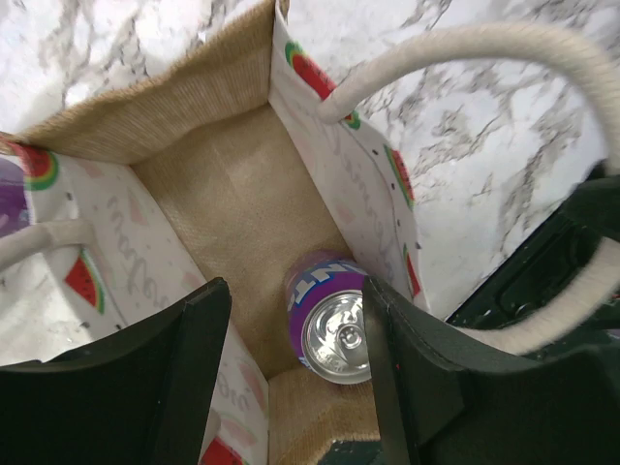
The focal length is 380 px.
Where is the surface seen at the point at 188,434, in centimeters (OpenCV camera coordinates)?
(-3.3, 5.2, 9.9)

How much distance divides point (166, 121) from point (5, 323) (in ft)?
0.41

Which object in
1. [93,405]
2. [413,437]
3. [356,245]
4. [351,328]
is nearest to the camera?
[93,405]

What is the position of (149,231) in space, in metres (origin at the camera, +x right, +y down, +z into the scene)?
(-0.113, -0.004, 0.261)

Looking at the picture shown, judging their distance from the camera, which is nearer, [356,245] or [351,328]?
[351,328]

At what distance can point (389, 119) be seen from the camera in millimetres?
313

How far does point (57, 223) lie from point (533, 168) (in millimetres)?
349

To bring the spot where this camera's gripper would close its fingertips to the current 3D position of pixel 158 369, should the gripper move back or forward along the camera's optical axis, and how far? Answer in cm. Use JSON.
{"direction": "back", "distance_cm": 6.9}

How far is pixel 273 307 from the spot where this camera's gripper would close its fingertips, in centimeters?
17.5

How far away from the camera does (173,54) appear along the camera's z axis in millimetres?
293

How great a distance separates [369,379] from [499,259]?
0.608 feet

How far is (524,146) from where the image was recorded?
326 mm

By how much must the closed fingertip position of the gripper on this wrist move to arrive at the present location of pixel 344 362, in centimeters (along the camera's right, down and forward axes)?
(2.4, 5.0, 5.9)

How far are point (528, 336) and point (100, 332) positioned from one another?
0.597 feet

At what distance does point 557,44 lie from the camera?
100mm

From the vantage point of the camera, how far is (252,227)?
309 mm

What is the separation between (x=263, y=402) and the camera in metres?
0.26

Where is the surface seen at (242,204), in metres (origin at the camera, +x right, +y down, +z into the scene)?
(-0.057, -0.026, 0.307)

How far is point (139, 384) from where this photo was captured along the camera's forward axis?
0.07 m

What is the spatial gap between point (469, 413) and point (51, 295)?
0.17 meters

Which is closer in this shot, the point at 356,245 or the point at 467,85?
the point at 356,245

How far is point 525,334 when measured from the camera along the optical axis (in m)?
0.15

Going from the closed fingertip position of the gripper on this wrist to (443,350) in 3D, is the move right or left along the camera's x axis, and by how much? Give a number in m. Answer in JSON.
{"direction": "right", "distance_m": 0.034}

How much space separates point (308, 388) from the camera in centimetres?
23.6

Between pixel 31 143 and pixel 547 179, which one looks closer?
pixel 31 143

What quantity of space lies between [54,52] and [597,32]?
0.44m

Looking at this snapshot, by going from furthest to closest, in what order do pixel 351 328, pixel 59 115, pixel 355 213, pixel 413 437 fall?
pixel 355 213 > pixel 351 328 > pixel 59 115 > pixel 413 437
